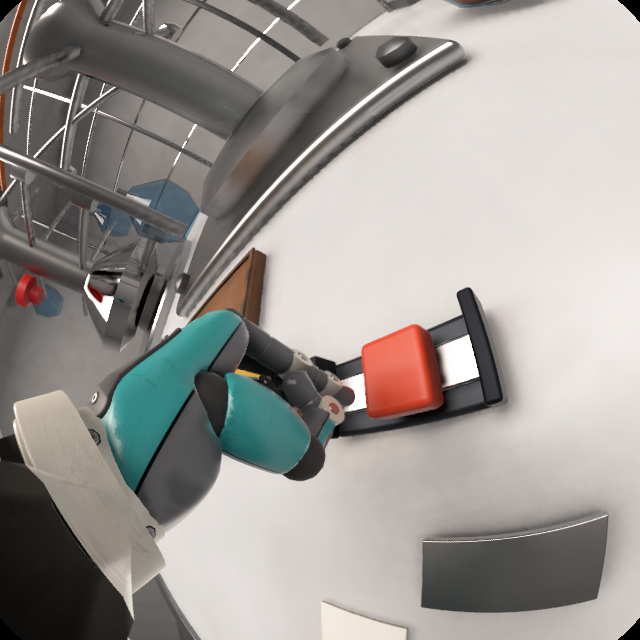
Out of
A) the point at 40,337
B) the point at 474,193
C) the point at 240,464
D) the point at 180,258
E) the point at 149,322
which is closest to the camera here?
the point at 474,193

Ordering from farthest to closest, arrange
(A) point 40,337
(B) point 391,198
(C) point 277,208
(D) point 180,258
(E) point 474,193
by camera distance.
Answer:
(A) point 40,337, (D) point 180,258, (C) point 277,208, (B) point 391,198, (E) point 474,193

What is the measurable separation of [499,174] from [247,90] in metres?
0.65

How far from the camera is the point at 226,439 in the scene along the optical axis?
0.169 feet

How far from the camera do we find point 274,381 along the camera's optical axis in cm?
10.6

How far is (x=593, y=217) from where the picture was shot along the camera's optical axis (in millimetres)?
76

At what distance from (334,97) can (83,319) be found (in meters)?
5.16

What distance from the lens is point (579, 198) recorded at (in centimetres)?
8.3

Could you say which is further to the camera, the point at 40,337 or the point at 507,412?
the point at 40,337

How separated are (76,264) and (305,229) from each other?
145.6cm

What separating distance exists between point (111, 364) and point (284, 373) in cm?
498.7

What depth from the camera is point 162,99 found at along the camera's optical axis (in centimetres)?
40.5

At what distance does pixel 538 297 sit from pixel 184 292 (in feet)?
2.32

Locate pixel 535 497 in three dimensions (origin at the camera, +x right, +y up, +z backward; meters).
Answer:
(0.093, -0.076, -0.067)

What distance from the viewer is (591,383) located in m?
0.07

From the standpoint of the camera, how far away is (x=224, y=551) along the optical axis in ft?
0.69

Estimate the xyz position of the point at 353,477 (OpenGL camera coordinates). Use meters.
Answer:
(0.021, -0.098, -0.143)

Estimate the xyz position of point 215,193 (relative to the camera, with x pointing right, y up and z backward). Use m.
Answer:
(-0.223, 0.270, -0.488)

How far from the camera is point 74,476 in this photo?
21mm

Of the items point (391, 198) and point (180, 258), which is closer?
point (391, 198)

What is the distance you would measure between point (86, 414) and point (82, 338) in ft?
16.90

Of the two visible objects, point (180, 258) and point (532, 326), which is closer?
point (532, 326)

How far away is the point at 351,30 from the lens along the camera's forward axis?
159.4 cm
